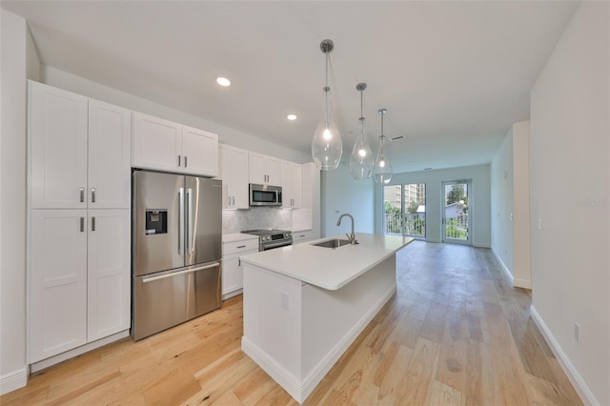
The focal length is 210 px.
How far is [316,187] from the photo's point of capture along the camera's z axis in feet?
15.4

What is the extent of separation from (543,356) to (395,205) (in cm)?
712

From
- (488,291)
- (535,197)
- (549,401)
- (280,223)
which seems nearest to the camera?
(549,401)

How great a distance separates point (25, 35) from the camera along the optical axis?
156cm

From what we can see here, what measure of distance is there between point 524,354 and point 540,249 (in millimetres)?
1019

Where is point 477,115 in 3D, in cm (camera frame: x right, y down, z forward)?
(251, -127, 313)

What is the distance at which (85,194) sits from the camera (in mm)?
1860

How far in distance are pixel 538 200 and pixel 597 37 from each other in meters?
1.46

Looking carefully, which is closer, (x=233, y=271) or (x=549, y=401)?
(x=549, y=401)

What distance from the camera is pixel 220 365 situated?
1.76 m

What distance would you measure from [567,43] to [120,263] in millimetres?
4148

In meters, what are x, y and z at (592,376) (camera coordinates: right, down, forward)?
(1.81, 1.09, 1.35)

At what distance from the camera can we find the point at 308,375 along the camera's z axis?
152 cm

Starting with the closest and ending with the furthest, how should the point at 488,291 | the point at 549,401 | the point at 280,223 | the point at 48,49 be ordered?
1. the point at 549,401
2. the point at 48,49
3. the point at 488,291
4. the point at 280,223

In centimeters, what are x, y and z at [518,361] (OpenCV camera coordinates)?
(176, 131, 177)

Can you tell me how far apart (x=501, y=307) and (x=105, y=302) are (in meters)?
4.39

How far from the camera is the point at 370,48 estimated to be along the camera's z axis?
180 cm

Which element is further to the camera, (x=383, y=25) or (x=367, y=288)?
(x=367, y=288)

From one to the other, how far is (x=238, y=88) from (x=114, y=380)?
9.31 feet

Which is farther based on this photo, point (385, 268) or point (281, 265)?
point (385, 268)

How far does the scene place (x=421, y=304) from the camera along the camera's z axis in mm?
2807

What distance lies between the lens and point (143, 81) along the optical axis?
7.50ft

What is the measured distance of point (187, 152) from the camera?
2568 millimetres
